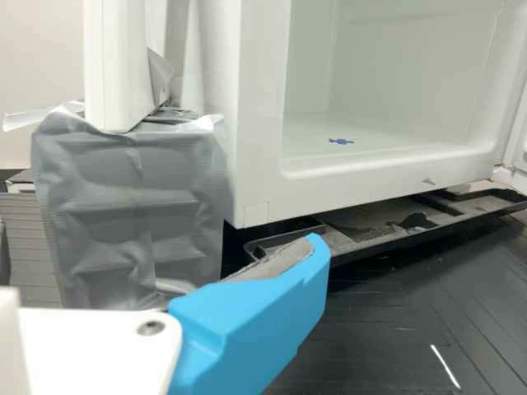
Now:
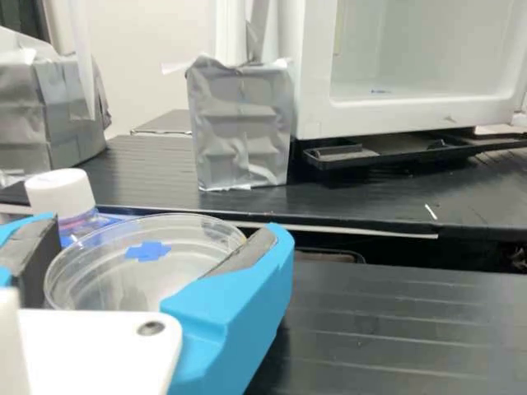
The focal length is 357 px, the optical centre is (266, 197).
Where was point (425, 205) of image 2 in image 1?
[431, 345]
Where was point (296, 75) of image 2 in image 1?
[229, 136]
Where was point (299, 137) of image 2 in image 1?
[237, 226]
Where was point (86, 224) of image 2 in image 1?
out of view
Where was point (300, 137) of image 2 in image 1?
[240, 225]
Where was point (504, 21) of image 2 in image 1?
[482, 59]
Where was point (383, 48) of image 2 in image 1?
[333, 78]
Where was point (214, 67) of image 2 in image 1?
[82, 133]
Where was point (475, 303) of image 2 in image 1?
out of view
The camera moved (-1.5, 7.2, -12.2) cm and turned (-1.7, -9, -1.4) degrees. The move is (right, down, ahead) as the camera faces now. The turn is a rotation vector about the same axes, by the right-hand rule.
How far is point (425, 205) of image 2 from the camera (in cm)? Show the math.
In image 1: (431, 345)
Lens distortion: small
With the camera's turn undone = (431, 345) rotated by (1.7, 9, 1.4) degrees = (498, 350)
Disparity in y = 350 - 205 = 145 px
Pixels from centre = 350 - 197 = 153 px
Depth = (focal length · move down - pixels from centre · move ahead) / disparity = (357 · 7.2 - 153 · (-12.2)) / 145 = (2570.4 - (-1866.6)) / 145 = 4437 / 145 = 30.6 cm
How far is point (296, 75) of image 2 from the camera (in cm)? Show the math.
In image 1: (229, 136)
Lens distortion: small
With the camera's turn undone = (229, 136) rotated by (1.7, 9, 1.4) degrees = (287, 125)
Disparity in y = 125 - 75 = 50 px
Pixels from centre = 125 - 197 = -72 px
Depth = (focal length · move down - pixels from centre · move ahead) / disparity = (357 · 7.2 - (-72) · (-12.2)) / 50 = (2570.4 - 878.4) / 50 = 1692 / 50 = 33.8 cm
